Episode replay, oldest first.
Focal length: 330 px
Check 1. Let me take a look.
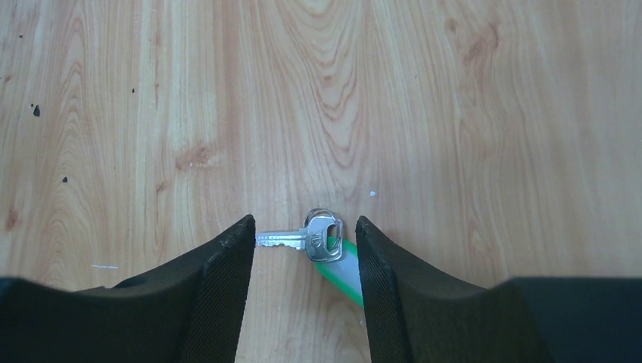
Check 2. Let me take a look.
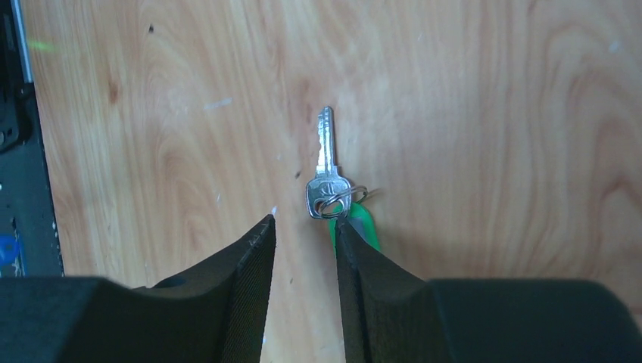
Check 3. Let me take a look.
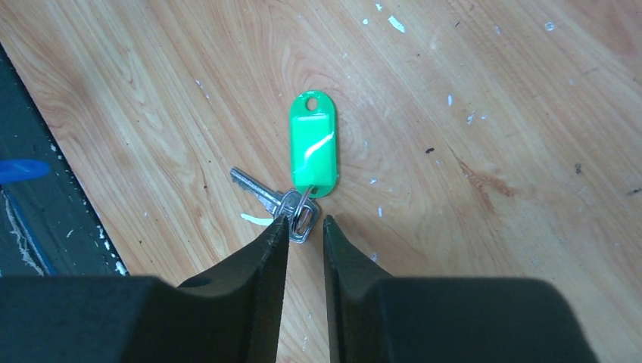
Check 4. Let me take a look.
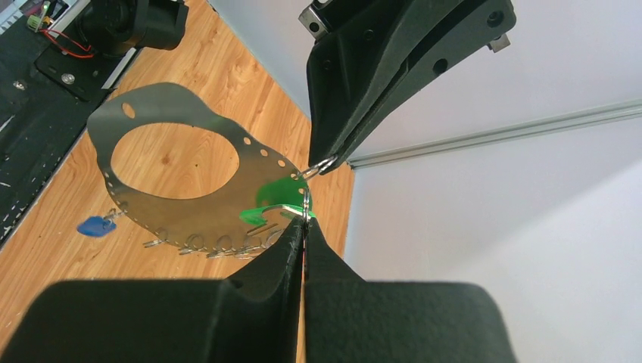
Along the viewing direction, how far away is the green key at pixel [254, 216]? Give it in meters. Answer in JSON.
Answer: {"answer_m": 0.162}
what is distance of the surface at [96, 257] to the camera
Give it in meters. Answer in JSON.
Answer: {"answer_m": 0.422}
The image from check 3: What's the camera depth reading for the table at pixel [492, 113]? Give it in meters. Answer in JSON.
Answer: {"answer_m": 0.125}
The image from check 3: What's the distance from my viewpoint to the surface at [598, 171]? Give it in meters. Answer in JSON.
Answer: {"answer_m": 0.115}
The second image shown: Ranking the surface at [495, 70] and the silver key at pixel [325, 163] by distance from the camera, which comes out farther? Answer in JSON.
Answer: {"answer": "silver key at pixel [325, 163]"}
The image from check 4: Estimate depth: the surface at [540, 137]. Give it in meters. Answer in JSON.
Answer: {"answer_m": 0.857}
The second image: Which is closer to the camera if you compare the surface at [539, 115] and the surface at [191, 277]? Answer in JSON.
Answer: {"answer": "surface at [191, 277]"}
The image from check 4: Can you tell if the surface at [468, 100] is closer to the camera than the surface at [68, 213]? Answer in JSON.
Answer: {"answer": false}
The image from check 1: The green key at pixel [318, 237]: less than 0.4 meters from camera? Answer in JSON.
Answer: {"answer": true}
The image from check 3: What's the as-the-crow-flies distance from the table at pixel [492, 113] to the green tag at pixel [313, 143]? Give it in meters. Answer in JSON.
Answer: {"answer_m": 0.073}
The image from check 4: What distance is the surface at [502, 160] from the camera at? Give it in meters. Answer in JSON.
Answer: {"answer_m": 0.880}
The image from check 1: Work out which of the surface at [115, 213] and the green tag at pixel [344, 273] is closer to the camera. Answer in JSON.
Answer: {"answer": "green tag at pixel [344, 273]"}
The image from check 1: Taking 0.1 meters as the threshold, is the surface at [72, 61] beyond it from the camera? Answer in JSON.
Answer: {"answer": true}
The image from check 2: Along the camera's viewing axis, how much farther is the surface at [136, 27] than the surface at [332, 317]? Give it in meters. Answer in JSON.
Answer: {"answer_m": 0.061}
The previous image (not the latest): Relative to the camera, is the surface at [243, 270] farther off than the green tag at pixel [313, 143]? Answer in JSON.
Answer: {"answer": false}
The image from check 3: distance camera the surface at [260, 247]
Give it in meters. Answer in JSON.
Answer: {"answer_m": 0.103}
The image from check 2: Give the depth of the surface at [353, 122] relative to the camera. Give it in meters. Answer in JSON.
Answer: {"answer_m": 0.148}
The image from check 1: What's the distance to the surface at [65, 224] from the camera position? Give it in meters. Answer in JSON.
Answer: {"answer_m": 0.235}
